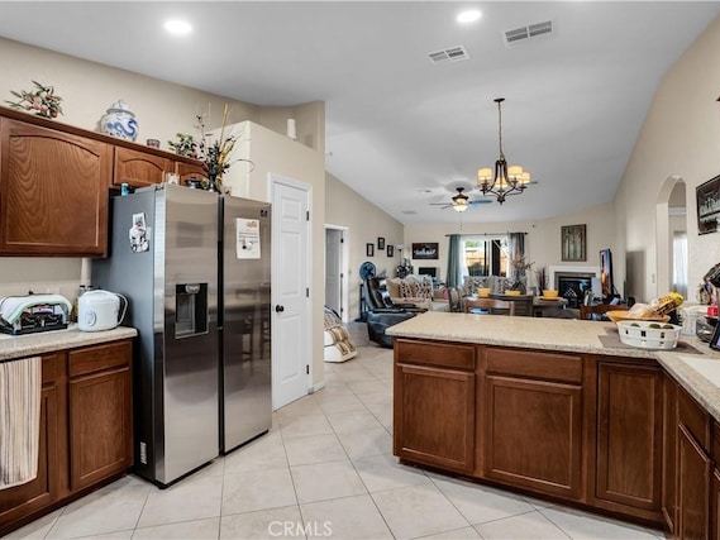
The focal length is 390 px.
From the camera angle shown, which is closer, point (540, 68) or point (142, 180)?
point (142, 180)

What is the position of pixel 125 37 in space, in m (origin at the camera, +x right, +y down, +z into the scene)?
(-1.53, -1.52, 2.50)

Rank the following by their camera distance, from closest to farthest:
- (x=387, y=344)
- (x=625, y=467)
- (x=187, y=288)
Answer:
(x=625, y=467) → (x=187, y=288) → (x=387, y=344)

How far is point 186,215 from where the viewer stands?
228 cm

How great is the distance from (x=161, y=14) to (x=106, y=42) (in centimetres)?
51

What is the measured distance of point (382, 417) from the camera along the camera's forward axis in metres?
3.27

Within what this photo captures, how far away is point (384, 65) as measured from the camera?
3.25m

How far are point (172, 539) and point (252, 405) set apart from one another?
1032mm

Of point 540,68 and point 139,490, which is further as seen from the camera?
point 540,68

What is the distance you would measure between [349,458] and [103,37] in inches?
125

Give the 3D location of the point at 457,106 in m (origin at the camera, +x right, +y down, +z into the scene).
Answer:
(1.06, -1.79, 4.36)

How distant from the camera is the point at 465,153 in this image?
6.00 meters

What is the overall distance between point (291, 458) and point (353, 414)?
877 mm

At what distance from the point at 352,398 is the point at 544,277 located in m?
8.09

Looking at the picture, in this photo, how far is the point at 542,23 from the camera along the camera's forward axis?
279 cm

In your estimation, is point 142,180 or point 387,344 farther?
point 387,344

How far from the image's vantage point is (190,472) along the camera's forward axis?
91.6 inches

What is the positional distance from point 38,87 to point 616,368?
141 inches

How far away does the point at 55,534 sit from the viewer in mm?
1783

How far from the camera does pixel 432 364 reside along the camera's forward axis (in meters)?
2.31

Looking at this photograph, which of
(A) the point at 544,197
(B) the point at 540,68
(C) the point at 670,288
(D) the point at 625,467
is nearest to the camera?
(D) the point at 625,467

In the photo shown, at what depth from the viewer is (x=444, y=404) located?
2.28m

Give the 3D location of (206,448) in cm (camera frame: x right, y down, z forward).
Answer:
(-96, 111, 241)
